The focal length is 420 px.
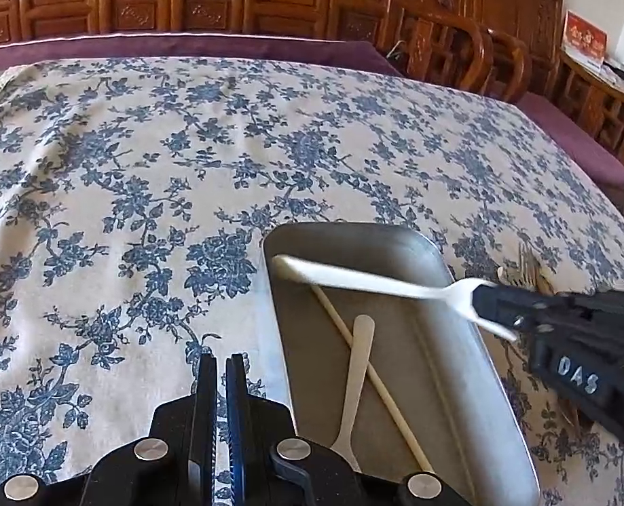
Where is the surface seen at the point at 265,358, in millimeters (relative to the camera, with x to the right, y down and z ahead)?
(-27, 64, 248)

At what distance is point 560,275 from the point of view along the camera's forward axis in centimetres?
39.2

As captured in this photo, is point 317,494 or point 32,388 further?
point 32,388

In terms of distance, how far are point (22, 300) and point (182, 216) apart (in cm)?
14.4

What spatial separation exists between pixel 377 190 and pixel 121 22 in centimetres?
108.5

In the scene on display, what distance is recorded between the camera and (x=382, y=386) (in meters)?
0.25

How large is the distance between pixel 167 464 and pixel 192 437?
1.2cm

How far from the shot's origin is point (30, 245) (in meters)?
0.27

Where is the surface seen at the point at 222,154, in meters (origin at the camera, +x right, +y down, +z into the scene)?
(-0.087, -0.100, 0.404)

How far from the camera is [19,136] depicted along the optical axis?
0.36 metres

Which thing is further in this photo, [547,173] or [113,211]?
[547,173]

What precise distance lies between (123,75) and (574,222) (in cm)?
66.0

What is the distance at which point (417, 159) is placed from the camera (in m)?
0.48

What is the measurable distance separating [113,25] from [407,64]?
882mm

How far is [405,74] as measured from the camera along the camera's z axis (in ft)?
3.68

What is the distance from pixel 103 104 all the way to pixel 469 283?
45.2cm

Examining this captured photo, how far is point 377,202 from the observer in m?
0.40

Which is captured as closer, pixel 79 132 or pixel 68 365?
pixel 68 365

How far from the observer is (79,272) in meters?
0.26

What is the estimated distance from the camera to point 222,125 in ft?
1.47

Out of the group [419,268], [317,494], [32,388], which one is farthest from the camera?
[419,268]

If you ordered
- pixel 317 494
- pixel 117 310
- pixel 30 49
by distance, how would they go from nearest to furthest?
pixel 317 494 → pixel 117 310 → pixel 30 49

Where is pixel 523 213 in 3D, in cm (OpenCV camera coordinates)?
(26.0, -4.7, 46.0)
